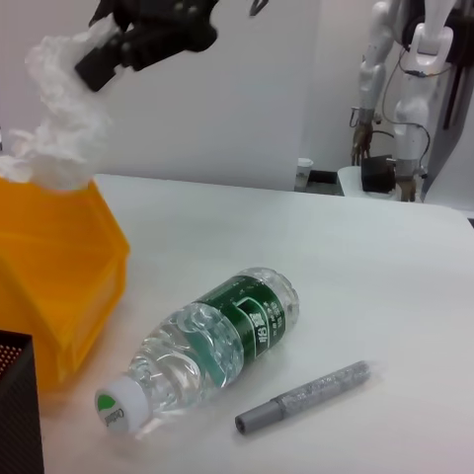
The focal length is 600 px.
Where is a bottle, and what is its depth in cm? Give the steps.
Location: (200, 348)
Edges: (171, 314), (220, 389)
Size in the image = √((220 - 171)² + (389 - 314)²) = 90 px
Real size ≈ 5.8 cm
Distance = focal length × real size / size in the image = 600 × 5.8 / 90 = 38.7 cm
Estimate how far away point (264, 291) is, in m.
0.431
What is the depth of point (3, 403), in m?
0.265
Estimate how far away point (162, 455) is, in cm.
37.2
